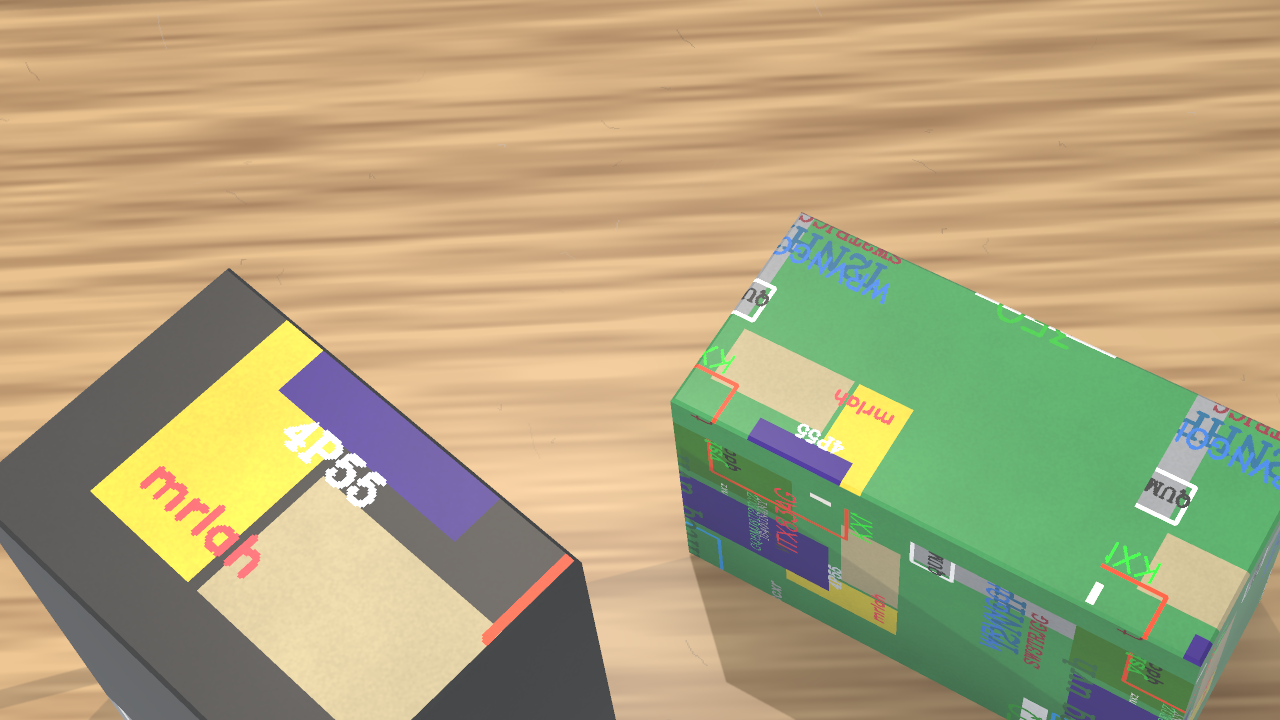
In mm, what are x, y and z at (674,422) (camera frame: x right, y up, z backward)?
(8, -14, -497)

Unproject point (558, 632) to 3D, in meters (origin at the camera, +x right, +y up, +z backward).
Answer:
(-0.014, -0.046, -0.385)

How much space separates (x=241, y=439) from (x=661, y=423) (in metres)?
0.196

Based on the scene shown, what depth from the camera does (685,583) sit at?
21.63 inches

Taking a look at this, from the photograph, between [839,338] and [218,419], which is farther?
[839,338]

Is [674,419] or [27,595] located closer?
[674,419]

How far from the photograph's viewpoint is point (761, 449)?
48.3cm

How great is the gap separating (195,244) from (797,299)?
7.57 inches

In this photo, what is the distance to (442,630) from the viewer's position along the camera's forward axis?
0.369 meters

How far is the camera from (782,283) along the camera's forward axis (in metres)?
0.503

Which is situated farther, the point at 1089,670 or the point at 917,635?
the point at 917,635

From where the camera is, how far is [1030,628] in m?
0.479

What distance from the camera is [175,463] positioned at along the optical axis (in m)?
0.390

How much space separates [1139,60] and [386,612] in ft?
1.085

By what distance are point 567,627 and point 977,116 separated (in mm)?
275

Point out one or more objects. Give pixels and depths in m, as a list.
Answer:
- box (974, 488): 0.473 m

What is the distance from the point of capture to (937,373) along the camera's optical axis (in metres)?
0.488

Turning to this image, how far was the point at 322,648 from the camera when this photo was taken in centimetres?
36.9
